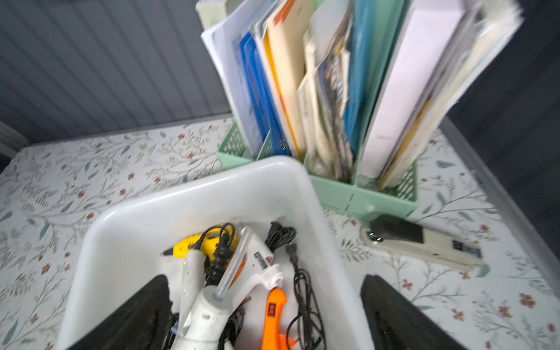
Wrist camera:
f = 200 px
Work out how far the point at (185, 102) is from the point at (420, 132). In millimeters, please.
approx 554 mm

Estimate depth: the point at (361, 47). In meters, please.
It's 0.252 m away.

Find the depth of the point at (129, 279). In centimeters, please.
About 28.8 cm from the camera.

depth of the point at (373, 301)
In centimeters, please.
Its depth is about 9.1 cm.

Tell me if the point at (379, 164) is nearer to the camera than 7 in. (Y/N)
N

